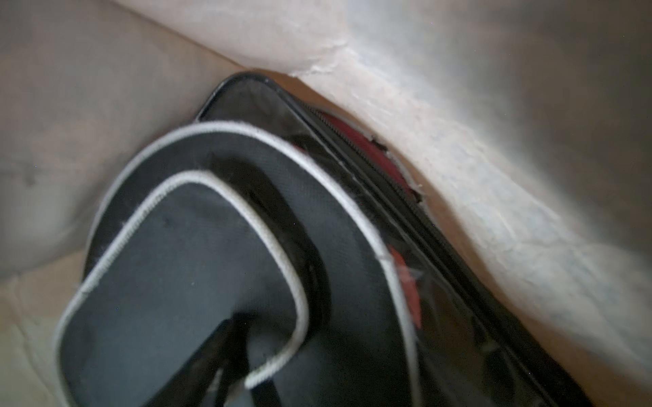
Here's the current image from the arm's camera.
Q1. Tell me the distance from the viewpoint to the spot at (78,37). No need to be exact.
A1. About 0.08 m

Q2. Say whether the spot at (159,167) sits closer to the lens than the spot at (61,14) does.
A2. No

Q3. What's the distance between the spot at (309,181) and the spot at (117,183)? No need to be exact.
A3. About 0.10 m

